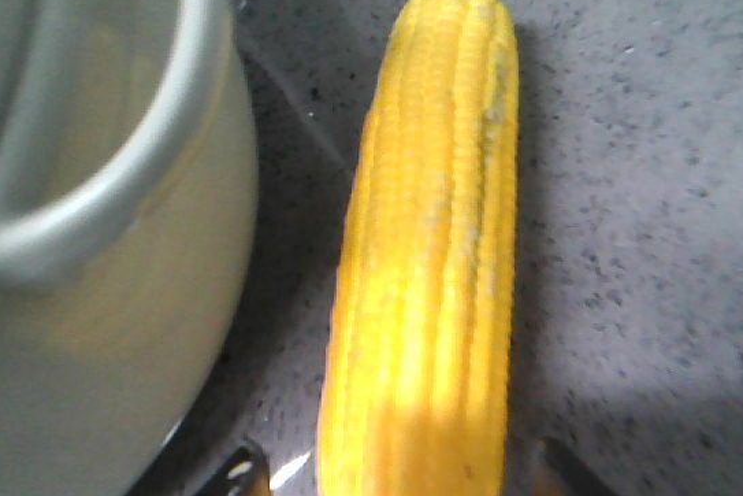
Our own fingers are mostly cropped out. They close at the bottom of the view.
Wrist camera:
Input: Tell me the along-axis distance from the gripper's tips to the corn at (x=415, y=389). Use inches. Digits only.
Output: 1.7
